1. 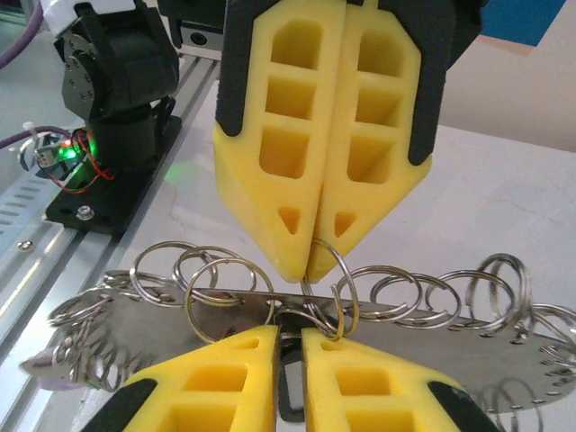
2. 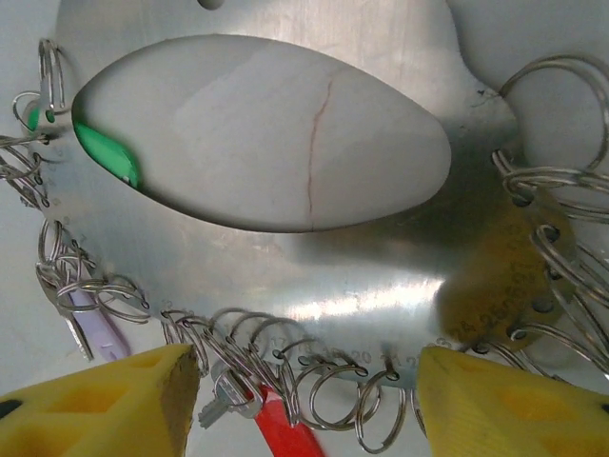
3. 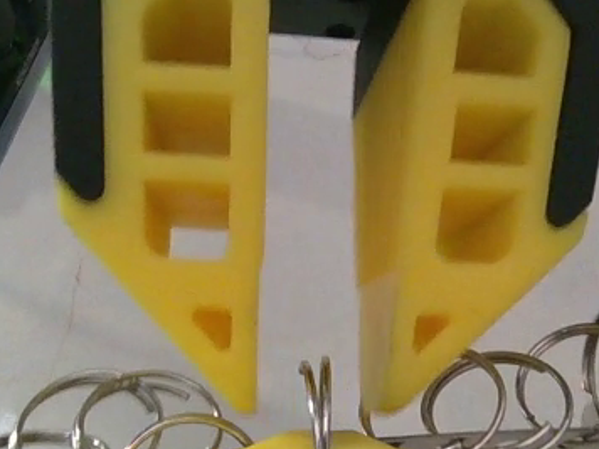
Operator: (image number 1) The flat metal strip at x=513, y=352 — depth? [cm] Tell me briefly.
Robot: Estimated at 11.5 centimeters.
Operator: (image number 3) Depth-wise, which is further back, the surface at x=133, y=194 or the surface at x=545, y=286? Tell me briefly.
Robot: The surface at x=545, y=286 is the more distant one.
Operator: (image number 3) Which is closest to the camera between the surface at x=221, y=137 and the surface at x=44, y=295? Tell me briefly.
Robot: Should be the surface at x=221, y=137.
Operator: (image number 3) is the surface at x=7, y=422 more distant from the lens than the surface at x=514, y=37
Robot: Yes.
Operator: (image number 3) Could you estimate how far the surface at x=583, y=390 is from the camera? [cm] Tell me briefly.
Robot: About 27.2 centimeters from the camera.
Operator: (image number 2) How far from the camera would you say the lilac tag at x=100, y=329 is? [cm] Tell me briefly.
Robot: Maybe 17.1 centimeters.
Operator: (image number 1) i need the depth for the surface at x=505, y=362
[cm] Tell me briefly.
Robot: Close to 11.8 centimeters.
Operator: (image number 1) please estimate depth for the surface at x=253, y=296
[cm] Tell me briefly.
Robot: I'd estimate 9.9 centimeters.
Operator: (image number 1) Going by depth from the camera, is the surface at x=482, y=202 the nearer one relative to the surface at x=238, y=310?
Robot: No.
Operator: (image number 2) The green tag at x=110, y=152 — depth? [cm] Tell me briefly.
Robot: 12.2 centimeters.
